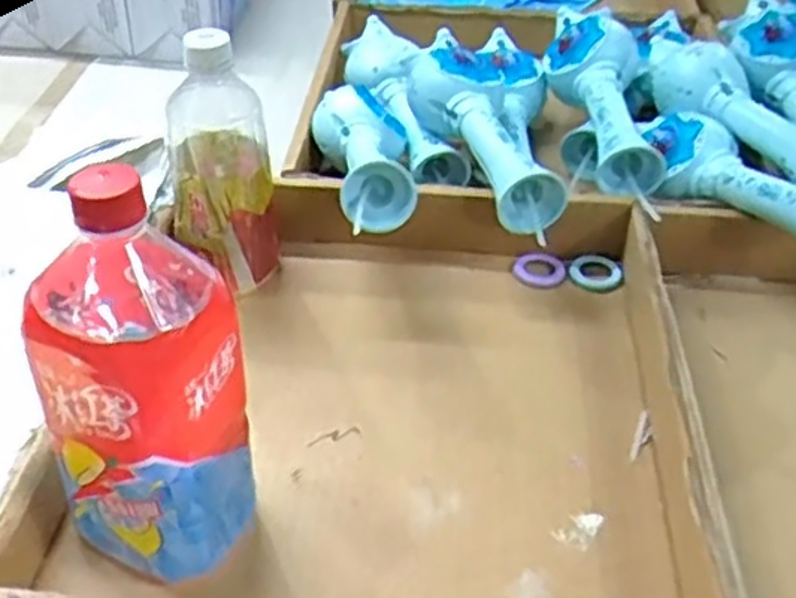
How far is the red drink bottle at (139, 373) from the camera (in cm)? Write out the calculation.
Opposite edges: (89, 166), (192, 579)
True size ≈ 20.2 cm
Size in pixels = √((192 − 89)² + (579 − 166)²) = 426 px
Focal length ≈ 900 px
Depth = focal length × true size / size in pixels = 900 × 20.2 / 426 = 42.7 cm
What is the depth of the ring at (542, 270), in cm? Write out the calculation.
Opposite edges: (511, 270), (567, 270)
True size ≈ 4.1 cm
Size in pixels = 567 − 511 = 56 px
Depth = focal length × true size / size in pixels = 900 × 4.1 / 56 = 65.9 cm
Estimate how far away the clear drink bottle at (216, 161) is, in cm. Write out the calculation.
Opposite edges: (213, 27), (235, 291)
True size ≈ 18.4 cm
Size in pixels = √((235 − 213)² + (291 − 27)²) = 265 px
Depth = focal length × true size / size in pixels = 900 × 18.4 / 265 = 62.5 cm
